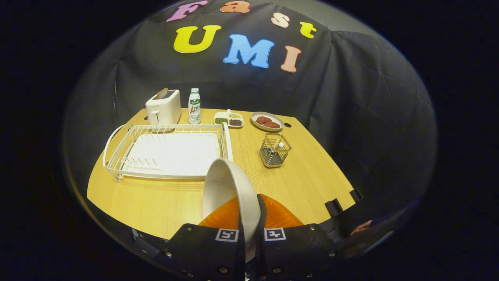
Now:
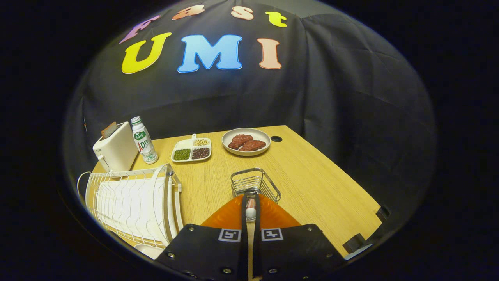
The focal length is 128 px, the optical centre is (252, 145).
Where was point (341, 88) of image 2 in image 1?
[345, 97]
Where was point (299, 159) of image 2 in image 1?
[300, 140]
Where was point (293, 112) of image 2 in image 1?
[302, 109]
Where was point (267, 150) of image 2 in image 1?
[281, 130]
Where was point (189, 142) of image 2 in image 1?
[225, 114]
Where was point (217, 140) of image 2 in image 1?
[246, 116]
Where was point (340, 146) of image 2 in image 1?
[333, 142]
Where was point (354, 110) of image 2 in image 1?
[350, 117]
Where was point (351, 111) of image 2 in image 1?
[348, 117]
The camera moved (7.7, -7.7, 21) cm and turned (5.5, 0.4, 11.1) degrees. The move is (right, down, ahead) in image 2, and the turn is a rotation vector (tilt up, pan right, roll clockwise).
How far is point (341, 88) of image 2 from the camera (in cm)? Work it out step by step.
In image 1: (345, 97)
Lens distortion: too large to triangulate
Depth by eye ≈ 56.1 cm
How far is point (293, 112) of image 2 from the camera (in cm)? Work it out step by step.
In image 1: (302, 109)
Lens distortion: too large to triangulate
Depth by eye ≈ 81.9 cm
